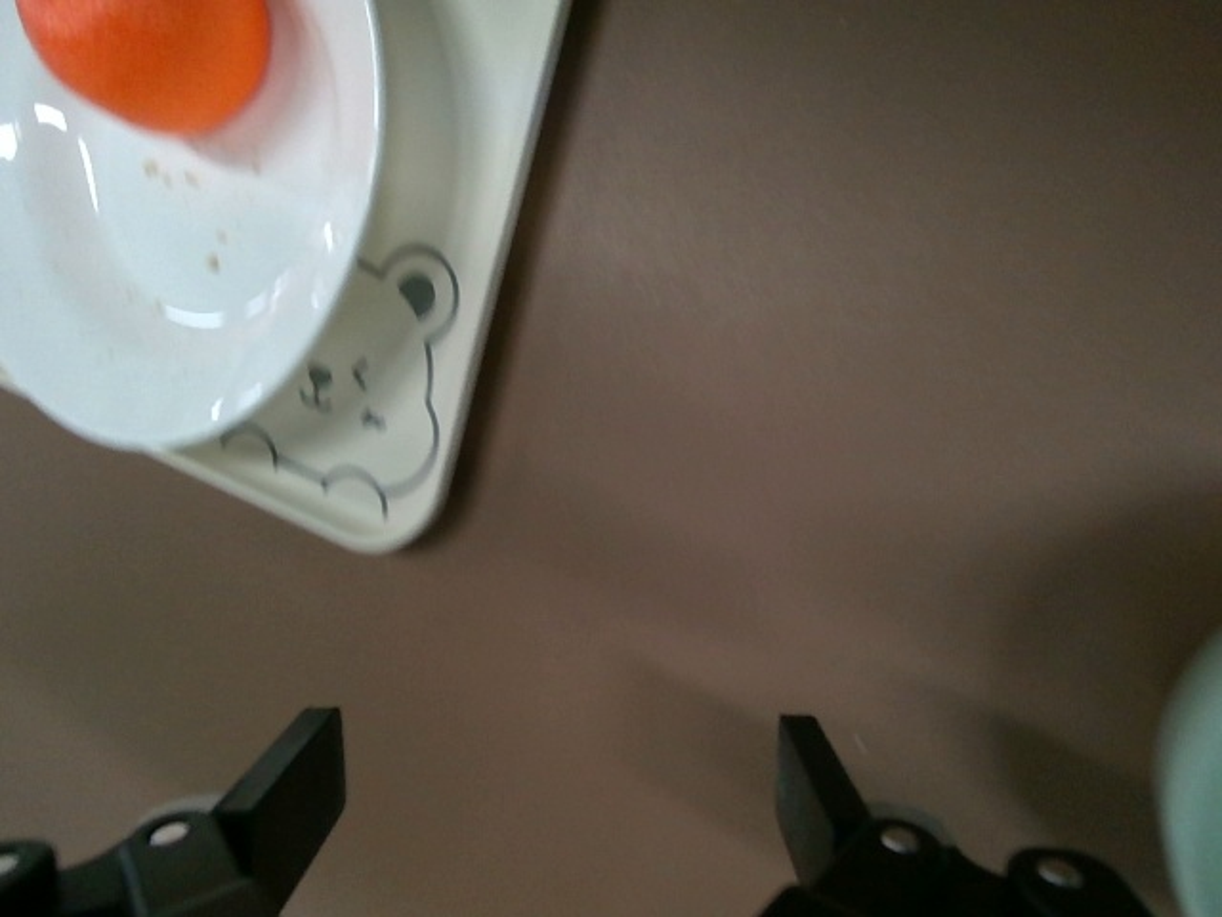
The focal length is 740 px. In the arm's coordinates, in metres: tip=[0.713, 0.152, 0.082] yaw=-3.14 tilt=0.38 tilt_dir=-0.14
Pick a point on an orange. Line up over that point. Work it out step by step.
Orange: pixel (167, 65)
Where the gripper would land: (678, 623)
Gap right in the image ≈ -0.160 m
Gap up in the image ≈ 0.186 m
Image right, in the arm's axes = (cos(yaw), sin(yaw)) = (cos(-3.14), sin(-3.14)) = (-1.000, -0.002)
Image up, in the arm's axes = (-sin(yaw), cos(yaw)) = (0.002, -1.000)
Move = gap right * image right + gap up * image up = -0.160 * (-1.000, -0.002) + 0.186 * (0.002, -1.000) = (0.160, -0.186) m
Goal = tip + move = (0.713, 0.152) + (0.160, -0.186) = (0.873, -0.034) m
Length of the move = sqrt(0.160^2 + (-0.186)^2) = 0.245 m
Lined up already (within 0.02 m)? 0.245 >= 0.02, so no
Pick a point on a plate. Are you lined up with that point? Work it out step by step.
Plate: pixel (176, 268)
Where the gripper would land: (678, 623)
Gap right in the image ≈ -0.214 m
Gap up in the image ≈ 0.132 m
Image right, in the arm's axes = (cos(yaw), sin(yaw)) = (cos(-3.14), sin(-3.14)) = (-1.000, -0.002)
Image up, in the arm's axes = (-sin(yaw), cos(yaw)) = (0.002, -1.000)
Move = gap right * image right + gap up * image up = -0.214 * (-1.000, -0.002) + 0.132 * (0.002, -1.000) = (0.214, -0.132) m
Goal = tip + move = (0.713, 0.152) + (0.214, -0.132) = (0.927, 0.020) m
Length of the move = sqrt(0.214^2 + (-0.132)^2) = 0.251 m
Lined up (within 0.02 m)? 0.251 >= 0.02, so no
